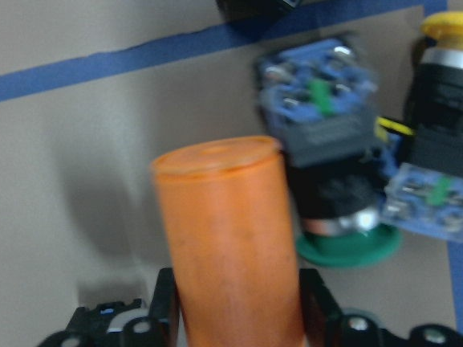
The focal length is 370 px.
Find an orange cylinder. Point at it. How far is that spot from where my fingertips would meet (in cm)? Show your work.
Where the fingertips would meet: at (237, 289), depth ≈ 16.0 cm
Orange cylinder: at (223, 192), depth ≈ 11.9 cm
Forward = object depth - fingertip depth = 11.9 - 16.0 = -4.1 cm
Right of the fingertips ≈ -0.7 cm
Down from the fingertips ≈ -4.6 cm
Distance = sqrt(forward^2 + right^2 + down^2) = sqrt((-4.1)^2 + (-0.7)^2 + (-4.6)^2) = 6.2 cm
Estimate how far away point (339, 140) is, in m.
0.13
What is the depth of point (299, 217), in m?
0.15
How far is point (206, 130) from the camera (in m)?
0.16
